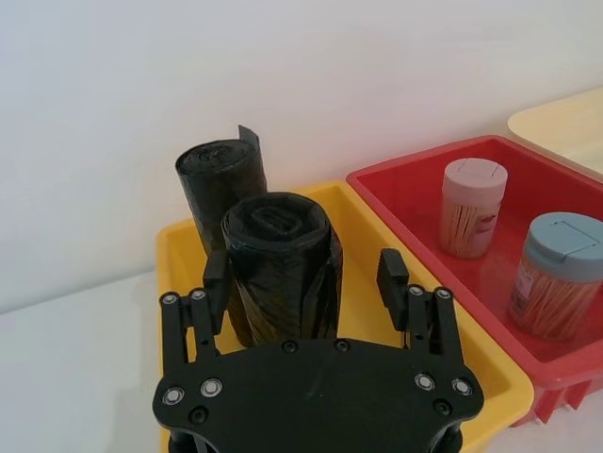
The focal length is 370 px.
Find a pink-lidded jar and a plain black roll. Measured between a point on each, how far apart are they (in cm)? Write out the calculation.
Pink-lidded jar: at (474, 184), depth ~ 31.6 cm
Plain black roll: at (284, 245), depth ~ 15.5 cm
Offset across the image ~ 16.2 cm
Depth offset = 31.6 - 15.5 = 16.1 cm
Straight-line distance = sqrt(offset across the image**2 + depth offset**2) = sqrt(16.2**2 + 16.1**2) = 22.8 cm
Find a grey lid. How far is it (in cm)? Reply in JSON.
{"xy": [563, 241], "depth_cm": 24.4}
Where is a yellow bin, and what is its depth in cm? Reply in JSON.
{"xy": [365, 235], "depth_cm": 32.6}
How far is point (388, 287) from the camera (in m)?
0.16
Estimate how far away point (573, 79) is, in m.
0.46
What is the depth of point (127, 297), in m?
0.39
